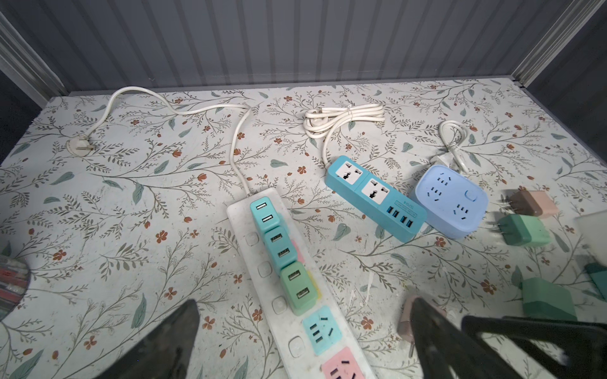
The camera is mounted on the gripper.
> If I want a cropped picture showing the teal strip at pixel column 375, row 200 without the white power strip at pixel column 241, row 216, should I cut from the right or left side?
Left.
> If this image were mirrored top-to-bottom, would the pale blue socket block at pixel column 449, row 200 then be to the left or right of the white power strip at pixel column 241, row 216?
Right.
